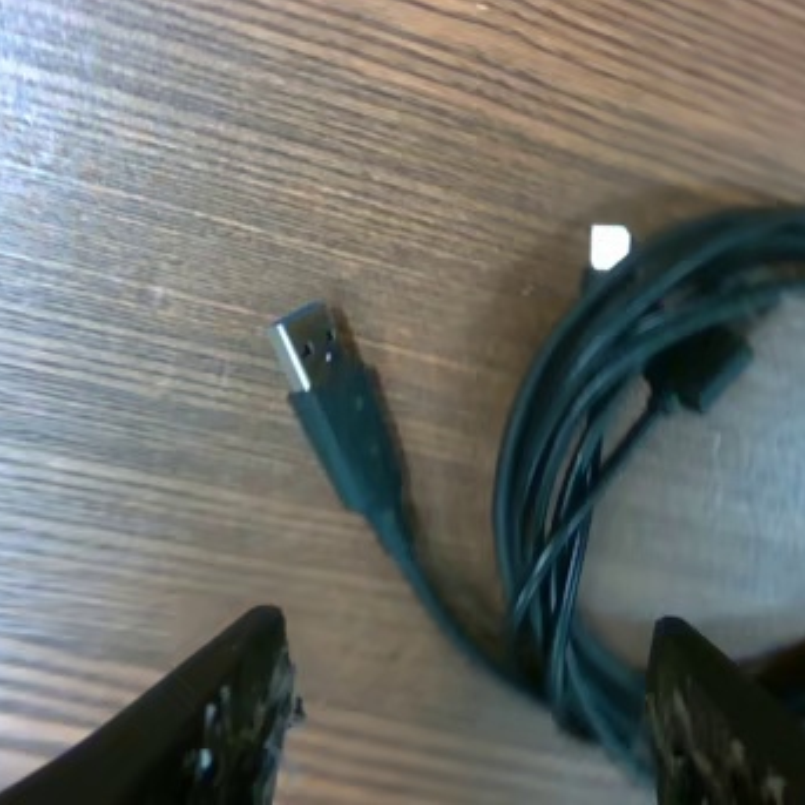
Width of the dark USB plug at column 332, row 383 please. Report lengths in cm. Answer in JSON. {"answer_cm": 1.5}
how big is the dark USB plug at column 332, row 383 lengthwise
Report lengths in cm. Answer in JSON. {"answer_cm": 4.1}
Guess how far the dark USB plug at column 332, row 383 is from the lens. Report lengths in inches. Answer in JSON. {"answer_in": 5.4}
